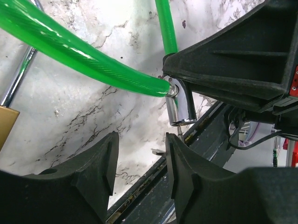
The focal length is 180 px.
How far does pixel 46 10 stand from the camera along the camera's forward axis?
0.400ft

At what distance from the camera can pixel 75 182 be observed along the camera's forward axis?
66 mm

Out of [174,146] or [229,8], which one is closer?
[174,146]

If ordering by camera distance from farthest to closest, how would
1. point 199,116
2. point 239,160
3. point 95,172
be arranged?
1. point 239,160
2. point 199,116
3. point 95,172

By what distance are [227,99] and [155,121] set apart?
0.292 feet

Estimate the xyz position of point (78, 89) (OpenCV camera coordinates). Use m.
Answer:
(-0.058, -0.020, 0.145)

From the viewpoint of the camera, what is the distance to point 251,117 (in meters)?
0.41

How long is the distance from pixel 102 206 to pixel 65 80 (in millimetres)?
92

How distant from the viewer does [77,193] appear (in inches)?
2.67

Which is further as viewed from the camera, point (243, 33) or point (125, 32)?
point (125, 32)

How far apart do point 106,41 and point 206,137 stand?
23.5 centimetres

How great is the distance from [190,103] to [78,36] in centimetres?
10.1

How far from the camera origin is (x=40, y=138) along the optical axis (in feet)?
0.43

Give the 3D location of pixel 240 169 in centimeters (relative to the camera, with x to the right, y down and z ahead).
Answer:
(23.3, 14.4, 47.1)

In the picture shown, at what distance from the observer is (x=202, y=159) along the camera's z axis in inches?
3.63

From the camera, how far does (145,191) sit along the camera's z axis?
22.8cm

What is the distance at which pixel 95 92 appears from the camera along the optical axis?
0.16 metres
